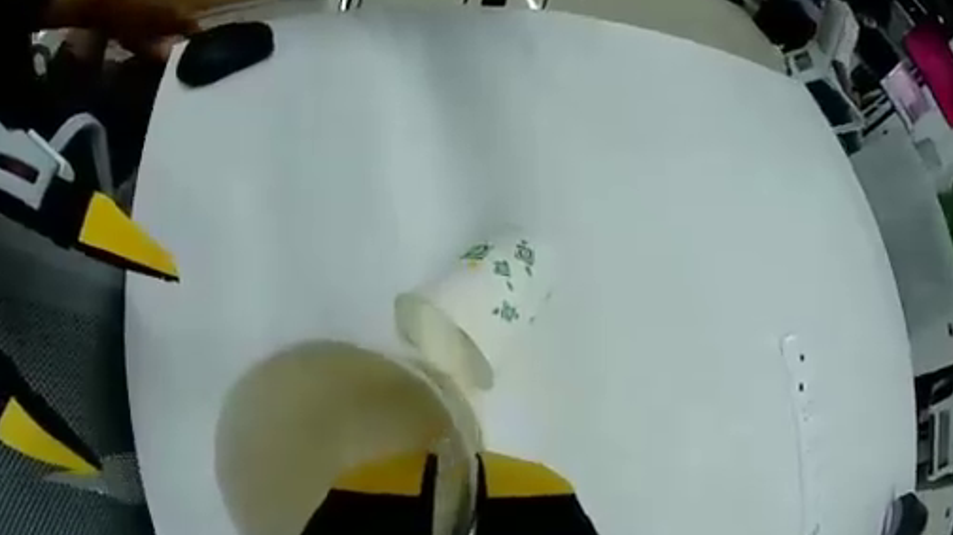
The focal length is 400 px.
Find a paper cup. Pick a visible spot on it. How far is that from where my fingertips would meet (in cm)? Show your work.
Where the fingertips would meet: pixel (482, 423), depth ≈ 12.8 cm
Paper cup: pixel (462, 322), depth ≈ 18.8 cm
Forward = object depth - fingertip depth = 18.8 - 12.8 = 6.0 cm
Right of the fingertips ≈ -0.5 cm
Down from the fingertips ≈ -2.6 cm
Straight-line distance = √(forward² + right² + down²) = √(6.0² + (-0.5)² + (-2.6)²) = 6.6 cm
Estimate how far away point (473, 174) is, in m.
0.302
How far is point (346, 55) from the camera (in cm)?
33.0
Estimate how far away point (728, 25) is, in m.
2.070
